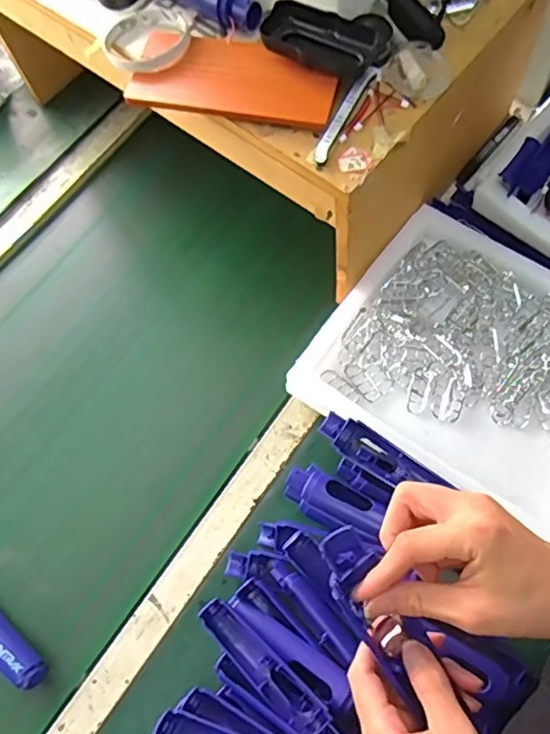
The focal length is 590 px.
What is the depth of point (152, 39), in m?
0.565
